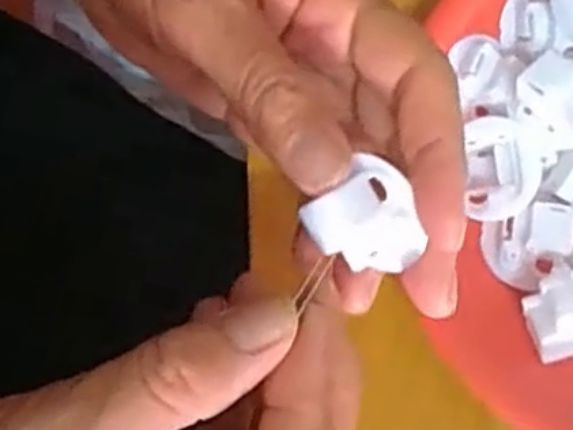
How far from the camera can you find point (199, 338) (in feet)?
0.630

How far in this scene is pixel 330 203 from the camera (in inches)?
8.58

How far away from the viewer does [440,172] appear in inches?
8.10

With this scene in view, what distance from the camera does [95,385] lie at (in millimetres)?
190

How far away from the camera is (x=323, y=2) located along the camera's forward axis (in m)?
0.226

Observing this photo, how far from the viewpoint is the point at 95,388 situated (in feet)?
0.622

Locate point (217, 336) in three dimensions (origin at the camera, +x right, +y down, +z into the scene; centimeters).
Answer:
(-1.4, 2.7, 19.3)

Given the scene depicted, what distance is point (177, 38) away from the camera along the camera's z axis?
0.749 ft

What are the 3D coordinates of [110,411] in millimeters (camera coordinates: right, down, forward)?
(-36, 41, 187)

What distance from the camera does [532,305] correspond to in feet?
0.855

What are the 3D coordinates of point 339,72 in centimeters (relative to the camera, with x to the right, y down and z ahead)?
(1.5, -3.9, 23.8)

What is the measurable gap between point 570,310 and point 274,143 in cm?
10.2

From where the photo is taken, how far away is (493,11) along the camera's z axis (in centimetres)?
29.1
